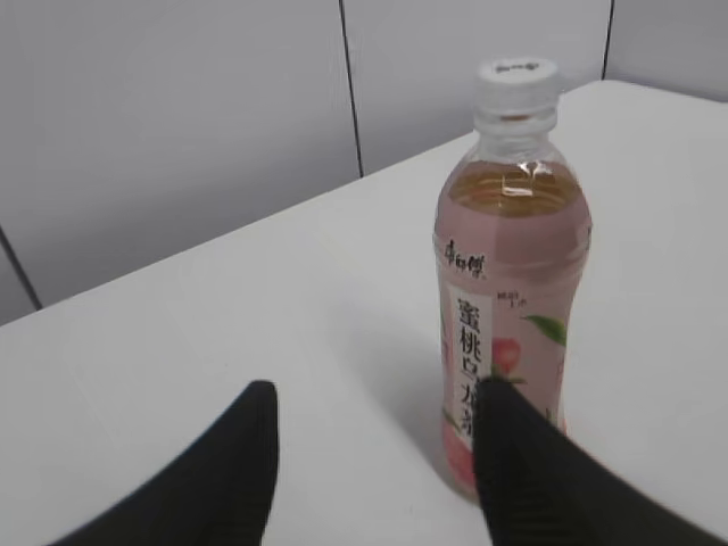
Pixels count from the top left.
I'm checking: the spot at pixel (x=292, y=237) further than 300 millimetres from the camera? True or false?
True
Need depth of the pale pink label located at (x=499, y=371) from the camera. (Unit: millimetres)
240
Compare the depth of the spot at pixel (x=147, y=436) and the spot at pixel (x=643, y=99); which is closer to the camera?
spot at pixel (x=147, y=436)
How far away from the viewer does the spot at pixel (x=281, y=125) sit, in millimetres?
641
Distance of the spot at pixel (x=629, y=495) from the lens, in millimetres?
77
